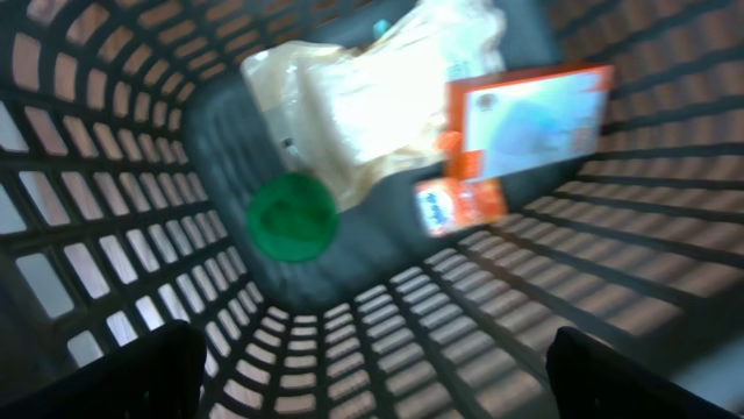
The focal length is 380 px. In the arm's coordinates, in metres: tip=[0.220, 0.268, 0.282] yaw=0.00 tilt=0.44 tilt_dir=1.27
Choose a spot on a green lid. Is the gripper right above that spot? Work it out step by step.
Green lid: pixel (291, 215)
Where the gripper would land: (333, 236)
Gap right in the image ~ -0.033 m
Gap up in the image ~ 0.023 m
Image right, in the arm's axes = (cos(yaw), sin(yaw)) = (cos(0.00), sin(0.00)) = (1.000, 0.000)
Image up, in the arm's axes = (-sin(yaw), cos(yaw)) = (0.000, 1.000)
Move = gap right * image right + gap up * image up = -0.033 * (1.000, 0.000) + 0.023 * (0.000, 1.000) = (-0.033, 0.023) m
Goal = tip + move = (0.220, 0.268) + (-0.033, 0.023) = (0.187, 0.291) m
Distance to move = sqrt((-0.033)**2 + 0.023**2) = 0.040 m
Lined up (within 0.02 m)? 0.040 >= 0.02, so no
